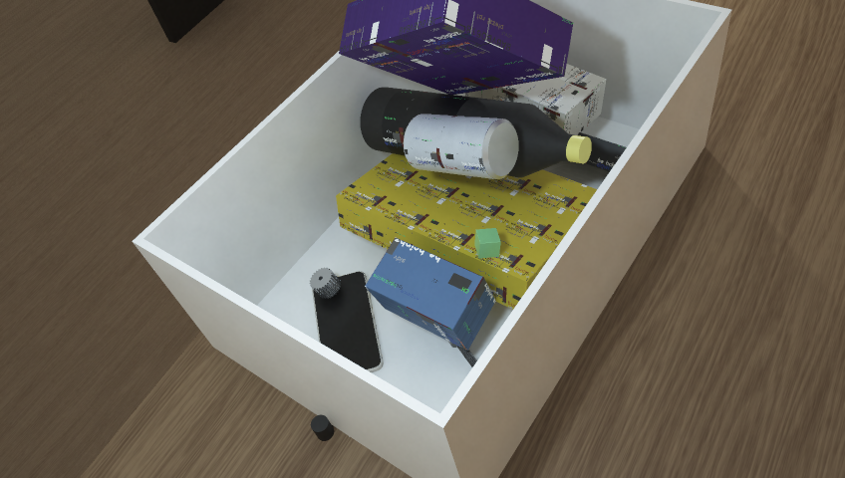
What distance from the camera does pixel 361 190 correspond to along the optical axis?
917mm

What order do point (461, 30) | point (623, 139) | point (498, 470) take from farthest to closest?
point (623, 139) > point (498, 470) > point (461, 30)

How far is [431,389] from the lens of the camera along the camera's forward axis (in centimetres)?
82.1

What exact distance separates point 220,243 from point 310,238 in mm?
164

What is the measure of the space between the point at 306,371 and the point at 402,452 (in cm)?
12.5

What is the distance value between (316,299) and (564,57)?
430mm

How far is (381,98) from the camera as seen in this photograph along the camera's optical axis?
938 millimetres

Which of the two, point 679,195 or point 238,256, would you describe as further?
point 679,195

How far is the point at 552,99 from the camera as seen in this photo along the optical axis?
0.925 m

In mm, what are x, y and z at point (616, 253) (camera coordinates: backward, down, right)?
(-804, 16, 220)

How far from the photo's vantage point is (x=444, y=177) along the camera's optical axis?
933 mm

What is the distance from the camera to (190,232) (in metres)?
0.796

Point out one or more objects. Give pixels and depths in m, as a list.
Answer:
- cap (322, 427): 0.789 m
- cube (487, 243): 0.794 m

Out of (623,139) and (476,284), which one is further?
(623,139)

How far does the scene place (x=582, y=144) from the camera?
0.787 m

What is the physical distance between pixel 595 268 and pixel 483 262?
12.5cm

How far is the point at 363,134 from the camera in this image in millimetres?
958

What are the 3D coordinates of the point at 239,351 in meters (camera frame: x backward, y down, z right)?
(-0.827, 0.131, -0.213)
